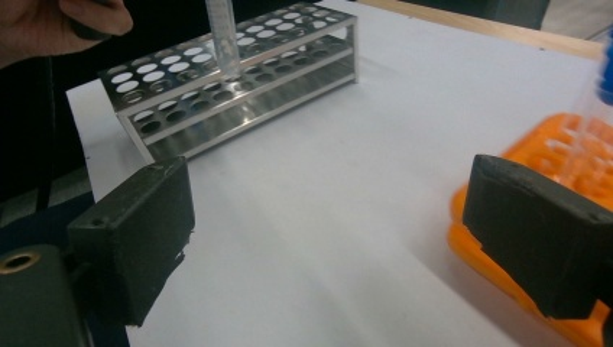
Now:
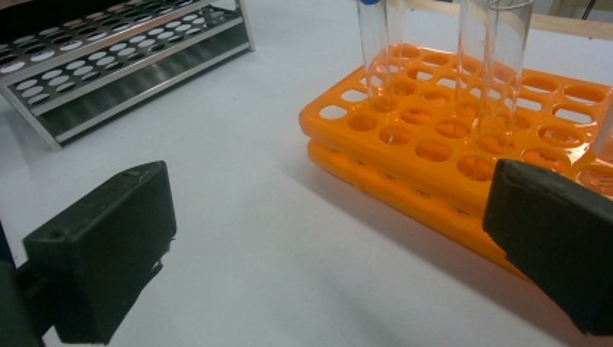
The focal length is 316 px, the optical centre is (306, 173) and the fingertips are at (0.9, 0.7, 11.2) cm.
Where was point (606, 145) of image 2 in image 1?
out of view
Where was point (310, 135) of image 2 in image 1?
[455, 219]
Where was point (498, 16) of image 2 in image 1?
out of view
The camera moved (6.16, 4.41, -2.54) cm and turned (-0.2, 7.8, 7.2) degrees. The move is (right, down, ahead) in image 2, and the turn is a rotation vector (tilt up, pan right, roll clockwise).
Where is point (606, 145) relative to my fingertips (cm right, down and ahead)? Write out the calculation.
Match in image 1: out of view, so can't triangulate
Depth ~ 14.2 cm
Right of the camera ~ 13.7 cm
Down from the camera ~ -1.3 cm
From the fingertips = (right, down, depth) - fingertips = (13.7, -1.3, 14.2) - (0.9, 0.7, 11.2) = (12.8, -2.0, 3.0) cm
Would closing now pinch that exact spot? no
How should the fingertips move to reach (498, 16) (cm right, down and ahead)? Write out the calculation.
Match in image 1: out of view, so can't triangulate
Depth ~ 12.2 cm
Right of the camera = (x - centre x) * depth / focal length = (498 - 306) * 12.2 / 316 = 7.4 cm
Down from the camera = (y - centre y) * depth / focal length = (16 - 173) * 12.2 / 316 = -6.1 cm
From the fingertips = (right, down, depth) - fingertips = (7.4, -6.1, 12.2) - (0.9, 0.7, 11.2) = (6.5, -6.8, 1.0) cm
Would closing now pinch that exact spot? no
